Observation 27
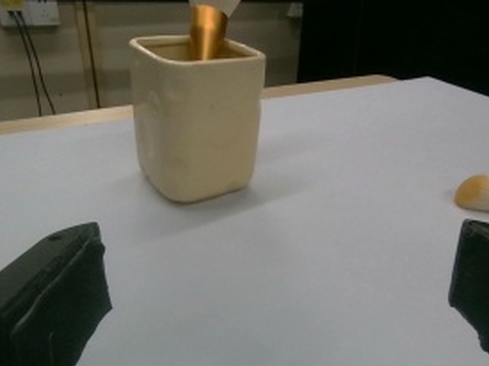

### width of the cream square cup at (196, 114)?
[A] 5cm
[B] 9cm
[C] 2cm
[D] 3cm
B

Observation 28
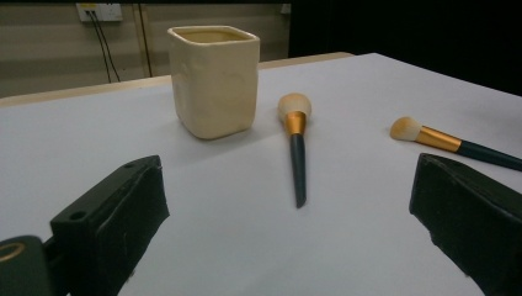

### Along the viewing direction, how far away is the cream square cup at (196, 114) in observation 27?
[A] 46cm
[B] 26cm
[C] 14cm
B

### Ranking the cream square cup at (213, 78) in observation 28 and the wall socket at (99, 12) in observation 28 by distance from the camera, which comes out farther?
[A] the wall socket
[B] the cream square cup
A

